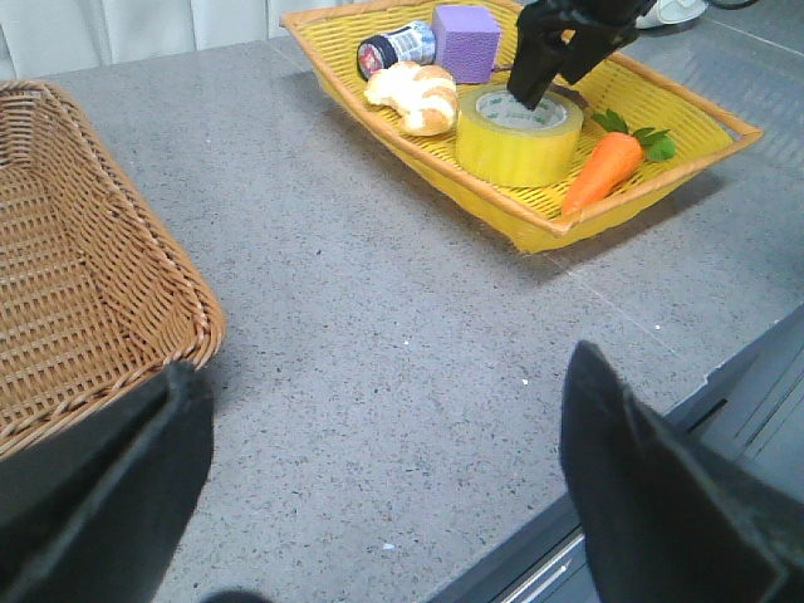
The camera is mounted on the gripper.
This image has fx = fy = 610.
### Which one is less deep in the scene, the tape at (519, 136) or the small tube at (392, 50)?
The tape.

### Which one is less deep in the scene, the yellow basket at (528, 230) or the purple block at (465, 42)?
The yellow basket.

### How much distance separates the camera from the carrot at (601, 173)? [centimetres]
51.6 cm.

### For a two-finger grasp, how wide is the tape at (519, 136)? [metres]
0.103 m.

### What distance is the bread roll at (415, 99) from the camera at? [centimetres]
58.0 cm.

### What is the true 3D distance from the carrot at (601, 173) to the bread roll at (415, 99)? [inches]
7.3 in.

